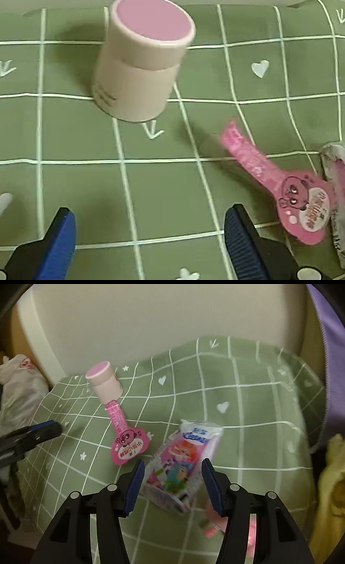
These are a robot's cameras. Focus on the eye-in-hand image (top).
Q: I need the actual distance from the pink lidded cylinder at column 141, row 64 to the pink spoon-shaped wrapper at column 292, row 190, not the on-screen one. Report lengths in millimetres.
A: 118
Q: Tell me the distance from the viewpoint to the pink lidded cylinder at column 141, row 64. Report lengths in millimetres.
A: 170
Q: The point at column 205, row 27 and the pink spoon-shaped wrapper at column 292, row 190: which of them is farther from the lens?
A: point at column 205, row 27
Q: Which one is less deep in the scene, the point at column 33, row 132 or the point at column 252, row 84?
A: point at column 33, row 132
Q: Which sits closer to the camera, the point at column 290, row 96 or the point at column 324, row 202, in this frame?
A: point at column 324, row 202
